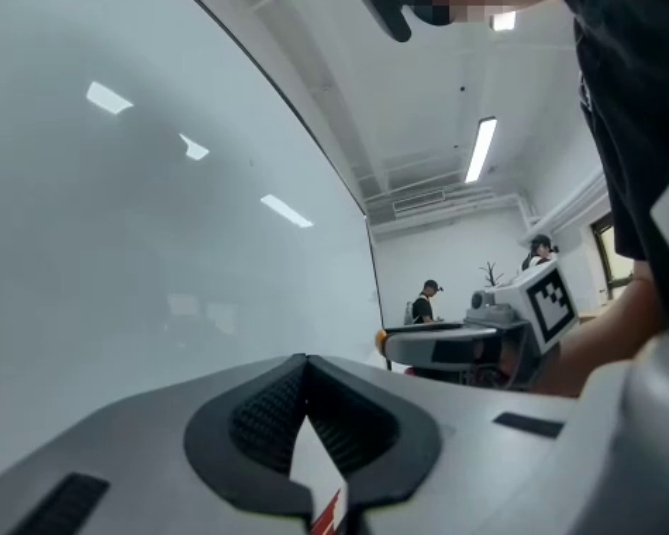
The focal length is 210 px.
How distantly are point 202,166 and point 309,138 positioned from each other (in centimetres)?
38.5

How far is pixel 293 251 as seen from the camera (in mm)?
317

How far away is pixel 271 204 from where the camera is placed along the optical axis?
0.906ft

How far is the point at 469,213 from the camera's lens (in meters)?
3.741

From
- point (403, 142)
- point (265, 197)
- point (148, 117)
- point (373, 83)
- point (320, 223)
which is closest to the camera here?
point (148, 117)

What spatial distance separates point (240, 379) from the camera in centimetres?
7.8

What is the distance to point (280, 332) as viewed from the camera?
25.4 cm

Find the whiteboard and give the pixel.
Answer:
(66,244)

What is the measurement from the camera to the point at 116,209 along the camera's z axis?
0.094 m

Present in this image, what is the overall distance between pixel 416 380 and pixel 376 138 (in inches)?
120.94

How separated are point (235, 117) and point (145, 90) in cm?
13.1

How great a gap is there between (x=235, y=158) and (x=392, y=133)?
2946 mm

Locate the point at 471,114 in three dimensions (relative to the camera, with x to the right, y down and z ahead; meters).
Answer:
(1.887, -1.962, 2.218)

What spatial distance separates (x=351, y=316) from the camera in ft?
1.794

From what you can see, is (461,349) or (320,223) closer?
(461,349)

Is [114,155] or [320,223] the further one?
[320,223]

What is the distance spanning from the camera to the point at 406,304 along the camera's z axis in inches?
148.02

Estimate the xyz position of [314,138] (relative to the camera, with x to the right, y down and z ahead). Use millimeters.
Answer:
(-47, -351, 516)
